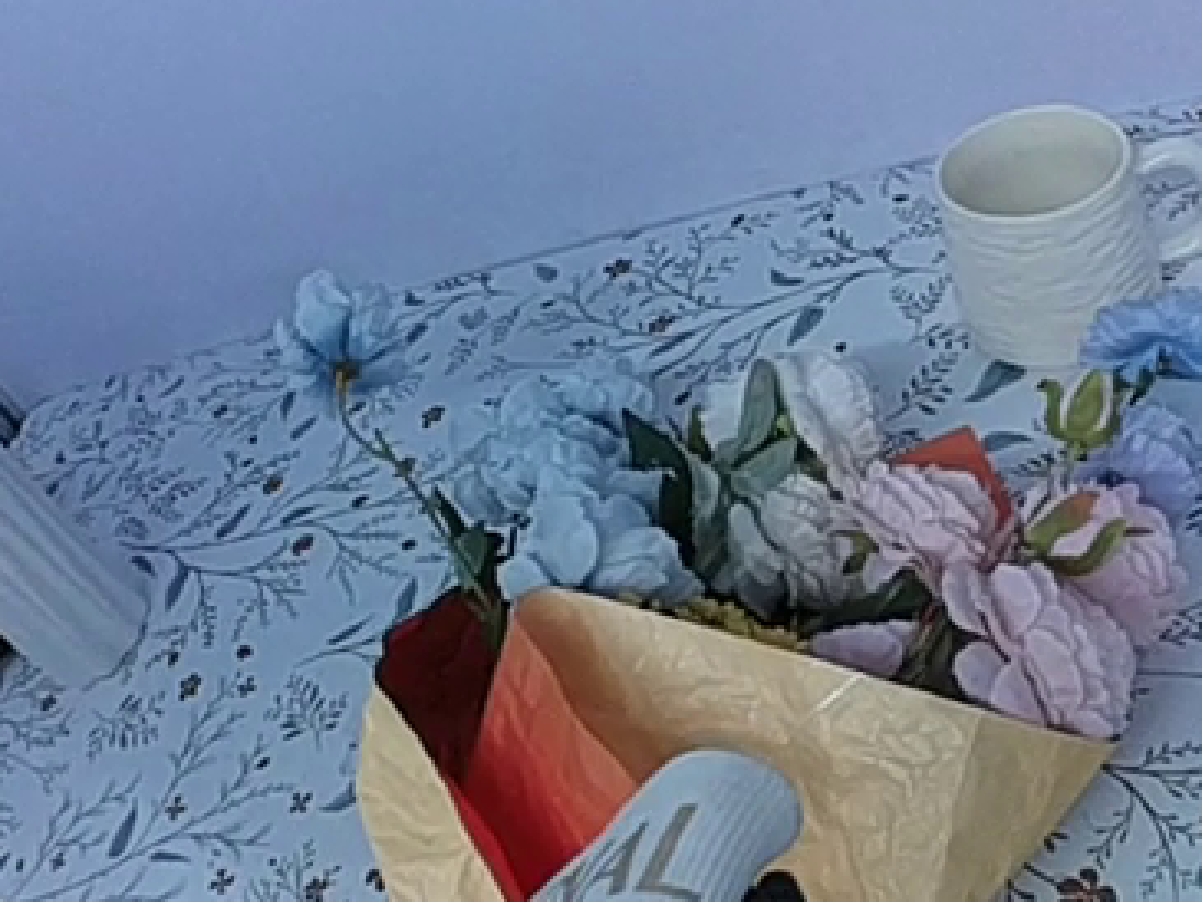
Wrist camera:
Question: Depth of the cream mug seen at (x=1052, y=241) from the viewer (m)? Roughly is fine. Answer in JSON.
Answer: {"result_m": 0.45}

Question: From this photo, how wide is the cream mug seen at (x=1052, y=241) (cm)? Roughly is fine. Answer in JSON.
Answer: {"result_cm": 11}

